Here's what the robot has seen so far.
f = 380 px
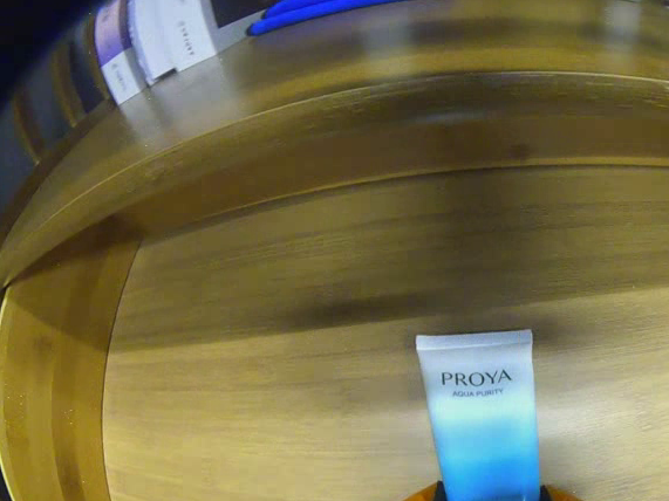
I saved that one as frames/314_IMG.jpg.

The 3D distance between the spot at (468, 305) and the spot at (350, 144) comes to 11.4 cm.
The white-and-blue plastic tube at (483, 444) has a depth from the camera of 9.7 cm.
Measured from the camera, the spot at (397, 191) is 22.0 cm away.
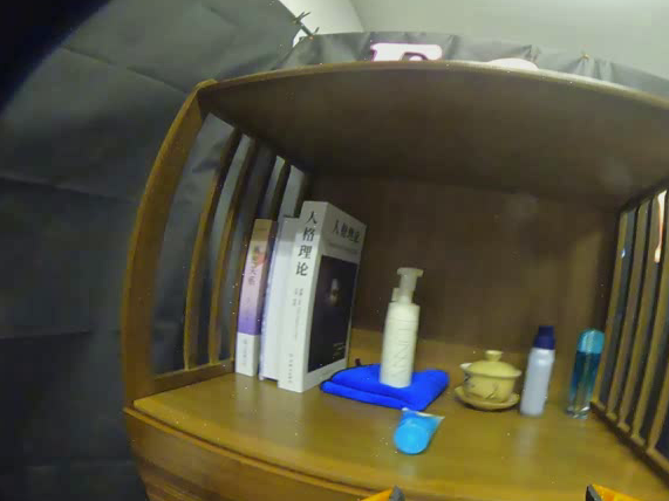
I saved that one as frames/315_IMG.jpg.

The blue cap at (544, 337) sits 40.8 cm from the camera.
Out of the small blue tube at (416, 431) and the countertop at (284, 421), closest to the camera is the small blue tube.
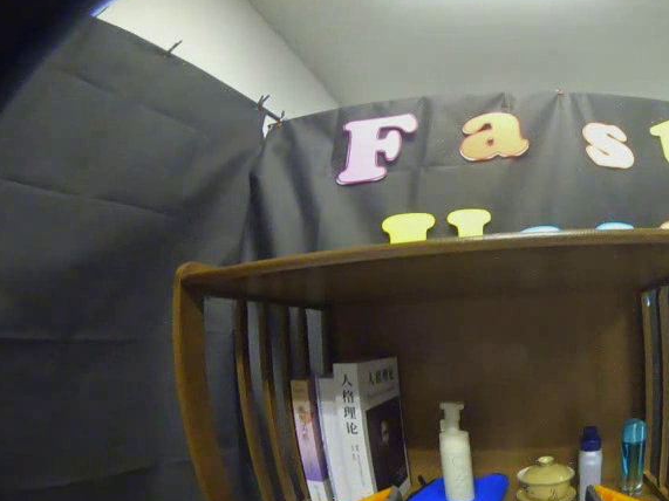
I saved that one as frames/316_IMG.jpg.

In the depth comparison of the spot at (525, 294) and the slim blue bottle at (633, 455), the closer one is the slim blue bottle at (633, 455).
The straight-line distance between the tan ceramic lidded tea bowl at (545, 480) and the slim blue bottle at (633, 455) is 13.6 cm.
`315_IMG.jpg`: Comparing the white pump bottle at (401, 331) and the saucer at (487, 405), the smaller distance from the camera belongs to the saucer.
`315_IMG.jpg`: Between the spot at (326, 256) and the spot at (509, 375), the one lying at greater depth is the spot at (326, 256).
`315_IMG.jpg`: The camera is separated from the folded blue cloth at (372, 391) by 43.9 cm.
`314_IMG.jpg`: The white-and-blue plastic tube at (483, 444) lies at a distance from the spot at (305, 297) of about 12.3 cm.
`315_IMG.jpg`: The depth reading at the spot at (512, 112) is 32.3 cm.
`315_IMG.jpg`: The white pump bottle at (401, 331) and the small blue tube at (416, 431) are 20.7 cm apart.
